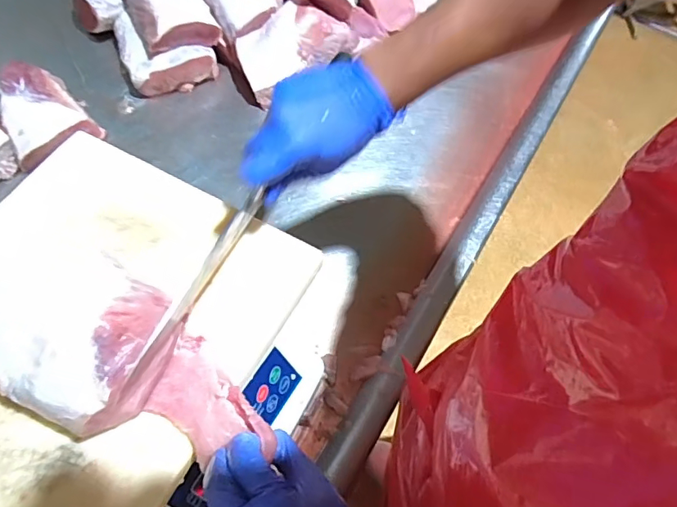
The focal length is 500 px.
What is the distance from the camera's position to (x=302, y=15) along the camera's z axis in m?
0.806

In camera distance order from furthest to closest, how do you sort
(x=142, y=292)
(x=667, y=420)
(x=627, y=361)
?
(x=142, y=292)
(x=627, y=361)
(x=667, y=420)

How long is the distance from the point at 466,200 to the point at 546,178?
52.91 inches

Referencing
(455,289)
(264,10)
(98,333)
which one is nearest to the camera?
(98,333)

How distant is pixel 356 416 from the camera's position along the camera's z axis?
22.15 inches

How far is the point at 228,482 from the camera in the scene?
30.7cm

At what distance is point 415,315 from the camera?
62.4 cm

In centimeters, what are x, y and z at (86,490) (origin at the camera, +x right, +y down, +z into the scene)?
(-18.8, 17.7, 36.7)

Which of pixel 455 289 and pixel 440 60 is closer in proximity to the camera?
pixel 440 60

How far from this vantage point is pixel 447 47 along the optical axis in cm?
39.2

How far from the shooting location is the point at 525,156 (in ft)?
2.500

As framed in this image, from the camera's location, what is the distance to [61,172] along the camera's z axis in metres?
0.506

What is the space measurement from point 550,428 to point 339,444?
360 millimetres

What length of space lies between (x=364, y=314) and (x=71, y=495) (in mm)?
371

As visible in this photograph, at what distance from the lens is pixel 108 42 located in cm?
89.1

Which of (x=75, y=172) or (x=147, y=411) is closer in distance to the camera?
(x=147, y=411)

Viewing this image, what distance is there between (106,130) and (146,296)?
1.542 ft

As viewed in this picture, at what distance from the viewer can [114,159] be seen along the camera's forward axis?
0.513 meters

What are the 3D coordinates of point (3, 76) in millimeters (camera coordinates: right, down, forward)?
(-498, -263, 738)

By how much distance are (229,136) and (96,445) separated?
1.719ft

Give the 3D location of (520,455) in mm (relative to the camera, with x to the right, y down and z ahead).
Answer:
(79, 88, 217)

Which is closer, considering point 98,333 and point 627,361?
point 627,361

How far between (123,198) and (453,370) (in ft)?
1.148
